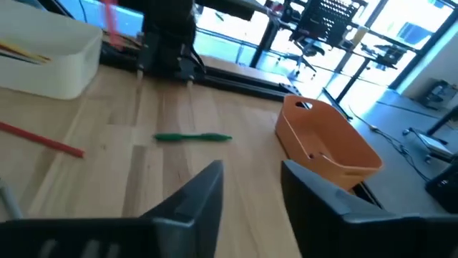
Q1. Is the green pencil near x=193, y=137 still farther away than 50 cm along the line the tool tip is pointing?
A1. no

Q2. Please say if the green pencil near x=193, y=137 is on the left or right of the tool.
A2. left

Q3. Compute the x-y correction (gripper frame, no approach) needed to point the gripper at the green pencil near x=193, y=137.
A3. left: 8.0 cm, then down: 9.8 cm

